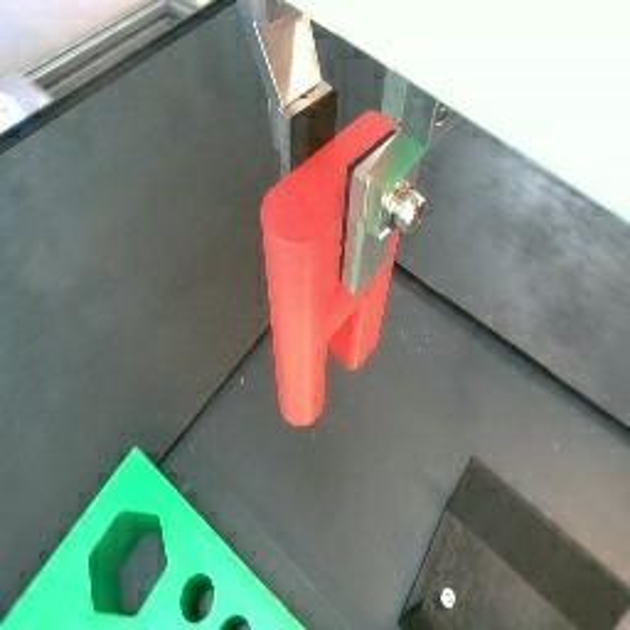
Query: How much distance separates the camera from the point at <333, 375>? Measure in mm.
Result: I'd estimate 373 millimeters.
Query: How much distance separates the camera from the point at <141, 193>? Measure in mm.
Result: I'd estimate 317 millimeters.
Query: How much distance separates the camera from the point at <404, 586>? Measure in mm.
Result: I'd estimate 293 millimeters.
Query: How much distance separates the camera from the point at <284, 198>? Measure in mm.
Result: I'd estimate 139 millimeters.
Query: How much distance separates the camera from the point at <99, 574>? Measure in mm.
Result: I'd estimate 265 millimeters.
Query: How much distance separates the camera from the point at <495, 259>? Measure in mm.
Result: I'd estimate 381 millimeters.
